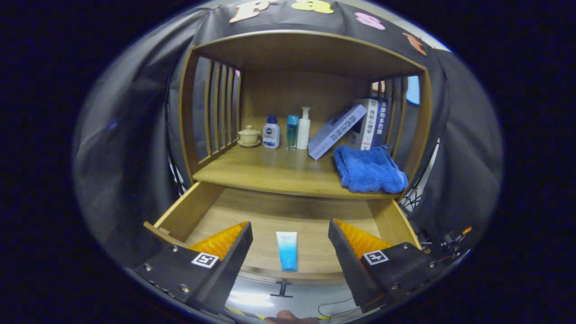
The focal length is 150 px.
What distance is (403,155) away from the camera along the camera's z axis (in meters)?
0.640

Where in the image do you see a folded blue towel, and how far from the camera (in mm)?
[368,169], 305 mm

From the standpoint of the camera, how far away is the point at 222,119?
430 mm

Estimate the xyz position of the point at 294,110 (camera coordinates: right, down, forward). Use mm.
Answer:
(12, -268, 558)

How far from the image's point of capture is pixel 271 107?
55.8 cm

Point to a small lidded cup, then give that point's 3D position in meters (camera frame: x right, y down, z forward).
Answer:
(248,135), at (-0.155, -0.138, 0.513)

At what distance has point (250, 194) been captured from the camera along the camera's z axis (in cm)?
45.5

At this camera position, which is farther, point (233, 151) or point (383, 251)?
point (233, 151)

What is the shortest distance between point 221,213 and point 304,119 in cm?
45.6

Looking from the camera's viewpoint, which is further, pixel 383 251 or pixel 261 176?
pixel 261 176

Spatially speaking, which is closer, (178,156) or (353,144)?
(353,144)

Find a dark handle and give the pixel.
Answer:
(282, 290)

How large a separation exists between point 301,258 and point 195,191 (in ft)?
1.006

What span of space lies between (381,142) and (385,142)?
2.3 centimetres

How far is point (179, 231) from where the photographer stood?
0.232m

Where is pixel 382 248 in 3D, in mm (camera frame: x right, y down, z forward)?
(67, 68, 77)

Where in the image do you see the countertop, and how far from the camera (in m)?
(270, 173), 0.368 m

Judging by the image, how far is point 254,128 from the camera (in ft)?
1.983

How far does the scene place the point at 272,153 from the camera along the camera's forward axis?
19.90 inches

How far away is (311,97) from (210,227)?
61.2 centimetres

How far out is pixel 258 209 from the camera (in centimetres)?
39.3
